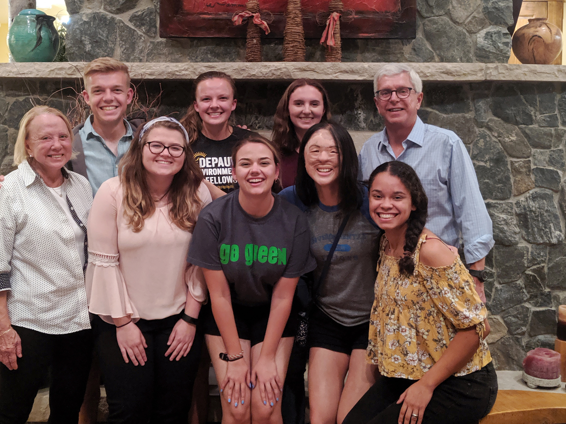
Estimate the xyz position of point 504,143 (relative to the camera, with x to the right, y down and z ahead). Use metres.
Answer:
(1.37, -0.42, 2.99)

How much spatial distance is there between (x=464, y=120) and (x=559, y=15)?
7.33 feet

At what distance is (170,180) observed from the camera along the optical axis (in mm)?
1804

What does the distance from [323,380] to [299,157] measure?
86cm

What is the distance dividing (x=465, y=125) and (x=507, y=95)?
1.02ft

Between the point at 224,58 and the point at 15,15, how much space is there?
1406mm

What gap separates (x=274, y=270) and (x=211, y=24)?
1.83 metres

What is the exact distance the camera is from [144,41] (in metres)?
2.89

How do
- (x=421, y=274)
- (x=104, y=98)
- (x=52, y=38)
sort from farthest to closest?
(x=52, y=38)
(x=104, y=98)
(x=421, y=274)

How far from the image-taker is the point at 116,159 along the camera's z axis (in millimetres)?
2101

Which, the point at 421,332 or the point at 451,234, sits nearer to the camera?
the point at 421,332

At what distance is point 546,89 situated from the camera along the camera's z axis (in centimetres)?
298

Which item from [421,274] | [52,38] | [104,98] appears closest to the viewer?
[421,274]

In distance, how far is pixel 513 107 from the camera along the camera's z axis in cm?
297

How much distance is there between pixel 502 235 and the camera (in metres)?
3.00

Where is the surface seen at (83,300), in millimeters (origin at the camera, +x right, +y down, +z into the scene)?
(-748, 333, 1737)

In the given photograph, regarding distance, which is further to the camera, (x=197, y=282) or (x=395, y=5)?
(x=395, y=5)

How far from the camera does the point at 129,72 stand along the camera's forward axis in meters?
2.45

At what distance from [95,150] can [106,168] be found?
0.32 feet

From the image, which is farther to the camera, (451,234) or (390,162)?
(451,234)

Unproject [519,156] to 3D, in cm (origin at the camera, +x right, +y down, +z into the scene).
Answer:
(147, -34, 300)

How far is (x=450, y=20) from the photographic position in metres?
3.00

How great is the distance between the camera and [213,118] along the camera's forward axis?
83.7 inches
